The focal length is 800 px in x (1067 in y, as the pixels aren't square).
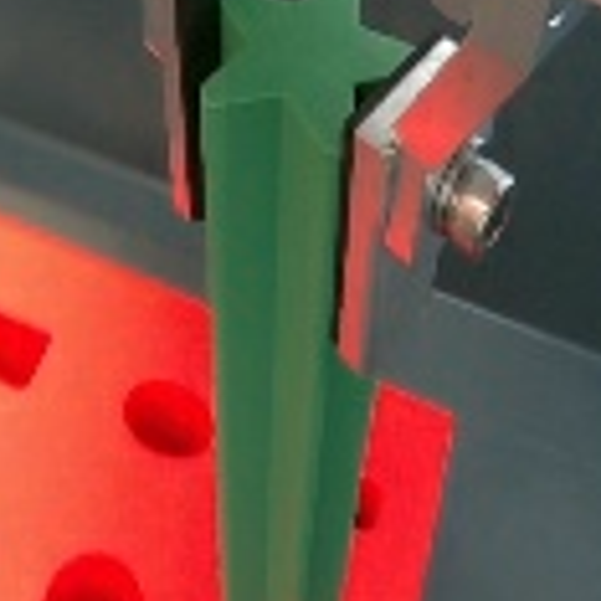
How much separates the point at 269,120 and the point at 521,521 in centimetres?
27.9

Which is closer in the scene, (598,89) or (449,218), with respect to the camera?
(449,218)

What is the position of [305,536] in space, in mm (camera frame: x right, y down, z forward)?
(1, 38, 170)

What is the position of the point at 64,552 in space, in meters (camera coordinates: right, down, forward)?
(-0.085, 0.068, 0.278)

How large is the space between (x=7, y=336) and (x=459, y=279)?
0.229 metres

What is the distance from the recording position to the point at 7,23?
425mm

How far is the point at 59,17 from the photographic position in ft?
1.358

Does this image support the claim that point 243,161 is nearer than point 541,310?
Yes

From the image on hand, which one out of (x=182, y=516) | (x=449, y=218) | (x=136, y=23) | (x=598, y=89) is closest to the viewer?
(x=449, y=218)

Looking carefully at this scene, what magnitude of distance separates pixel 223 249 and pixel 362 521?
0.196 metres

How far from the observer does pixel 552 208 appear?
393mm

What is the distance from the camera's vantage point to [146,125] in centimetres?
43.3

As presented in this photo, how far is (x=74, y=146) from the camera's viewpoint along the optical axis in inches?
17.92

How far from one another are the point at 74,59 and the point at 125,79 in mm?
30

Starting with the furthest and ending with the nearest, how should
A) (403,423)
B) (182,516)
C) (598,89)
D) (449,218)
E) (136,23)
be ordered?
(136,23) > (598,89) > (403,423) > (182,516) > (449,218)

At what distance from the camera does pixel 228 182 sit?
0.134 meters

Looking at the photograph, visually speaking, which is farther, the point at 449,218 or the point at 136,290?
the point at 136,290

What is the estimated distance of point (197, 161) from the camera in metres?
0.148

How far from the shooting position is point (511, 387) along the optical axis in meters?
0.409

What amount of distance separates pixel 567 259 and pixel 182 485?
216 mm

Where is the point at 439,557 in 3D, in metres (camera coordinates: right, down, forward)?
(0.061, 0.086, 0.354)

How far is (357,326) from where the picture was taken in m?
0.131

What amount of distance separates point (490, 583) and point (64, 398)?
192 mm
